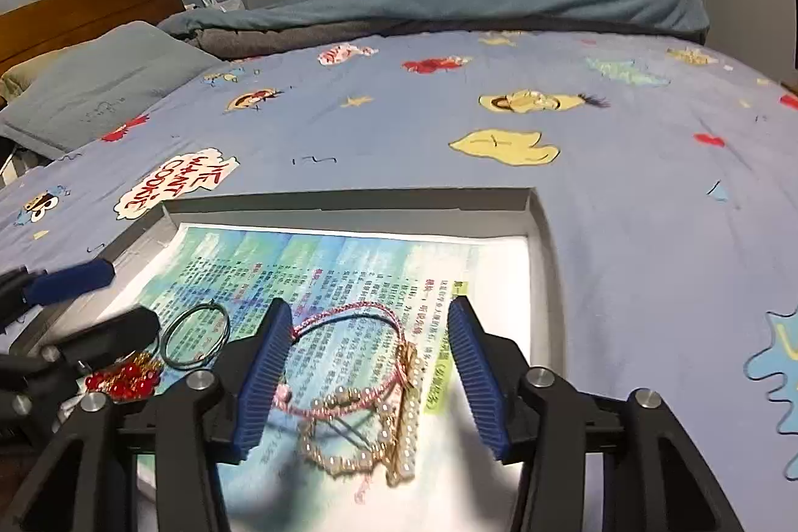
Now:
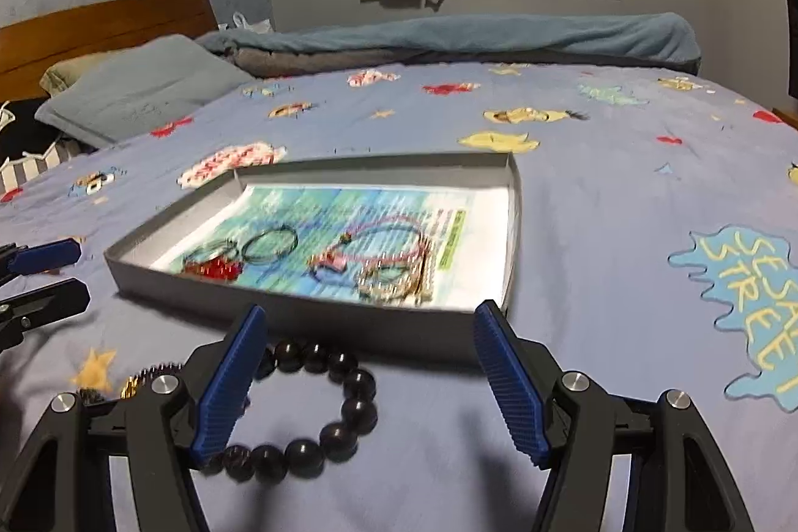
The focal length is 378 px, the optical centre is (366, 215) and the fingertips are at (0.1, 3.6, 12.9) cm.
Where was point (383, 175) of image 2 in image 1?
[347, 218]
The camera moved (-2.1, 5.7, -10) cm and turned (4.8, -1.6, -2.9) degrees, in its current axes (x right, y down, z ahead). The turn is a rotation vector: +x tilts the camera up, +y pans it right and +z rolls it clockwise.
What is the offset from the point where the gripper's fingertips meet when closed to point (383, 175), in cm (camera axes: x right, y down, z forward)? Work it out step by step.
Match in image 1: (347, 218)
Lens distortion: small
Corrected for the turn = (347, 218) rotated by (-4.8, 1.6, 2.9) degrees = (357, 249)
Shift in y = 249 - 175 = 74 px
Pixels from centre = 249 - 215 = 34 px
Depth = (focal length * move down - pixels from centre * move ahead) / shift = (378 * 5.7 - 34 * (-10)) / 74 = (2154.6 - (-340)) / 74 = 2494.6 / 74 = 33.7 cm
Right of the camera = (x - centre x) * depth / focal length = (383 - 366) * 33.7 / 378 = 1.5 cm
Down from the camera = (y - centre y) * depth / focal length = (175 - 215) * 33.7 / 378 = -3.6 cm
Offset = (right, down, depth) - fingertips = (1.5, -3.6, 33.7) - (0.1, 3.6, 12.9) = (1.4, -7.2, 20.8) cm
Would closing now pinch that exact spot? no
